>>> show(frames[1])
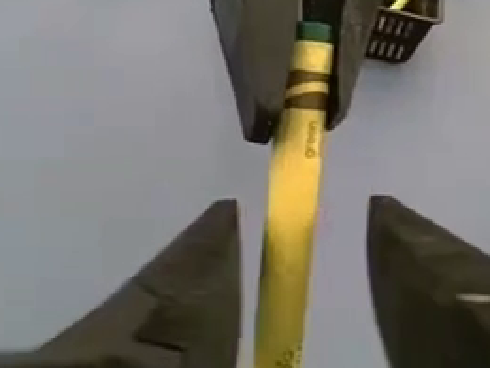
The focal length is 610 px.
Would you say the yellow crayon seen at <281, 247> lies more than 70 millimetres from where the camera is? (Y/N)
Y

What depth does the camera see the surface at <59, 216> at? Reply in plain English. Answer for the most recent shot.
It's roughly 345 millimetres from the lens.

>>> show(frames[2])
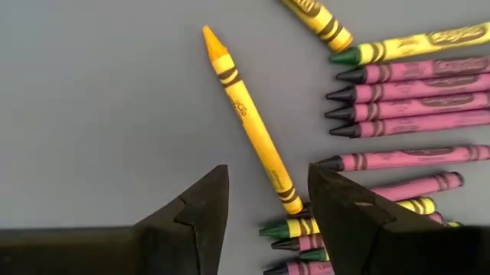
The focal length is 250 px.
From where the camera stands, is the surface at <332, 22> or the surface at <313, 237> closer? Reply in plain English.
It looks like the surface at <332, 22> is nearer.

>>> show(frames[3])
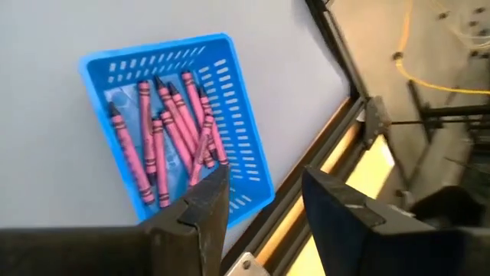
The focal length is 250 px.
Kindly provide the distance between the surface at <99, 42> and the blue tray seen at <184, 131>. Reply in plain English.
About 100 millimetres.

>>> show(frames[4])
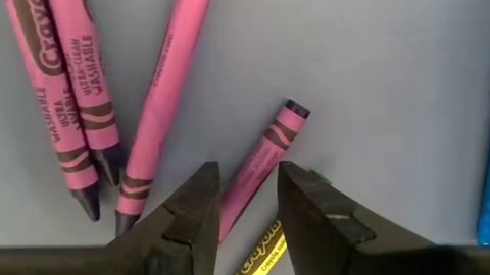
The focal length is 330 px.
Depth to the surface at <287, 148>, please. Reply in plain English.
The surface at <287, 148> sits about 116 millimetres away.

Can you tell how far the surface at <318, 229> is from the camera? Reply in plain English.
About 78 millimetres from the camera.

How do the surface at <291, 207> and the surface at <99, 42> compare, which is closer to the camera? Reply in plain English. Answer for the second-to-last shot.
the surface at <99, 42>

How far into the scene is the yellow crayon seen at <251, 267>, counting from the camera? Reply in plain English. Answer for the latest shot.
That's 123 millimetres.

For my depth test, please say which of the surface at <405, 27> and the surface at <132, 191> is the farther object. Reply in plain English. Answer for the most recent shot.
The surface at <405, 27> is farther.

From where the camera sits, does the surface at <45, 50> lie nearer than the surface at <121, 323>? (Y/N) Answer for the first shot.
N

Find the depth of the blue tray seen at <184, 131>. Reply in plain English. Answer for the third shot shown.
It's roughly 232 millimetres from the lens.

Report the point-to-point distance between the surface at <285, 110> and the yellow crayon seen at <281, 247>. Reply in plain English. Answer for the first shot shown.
24 millimetres

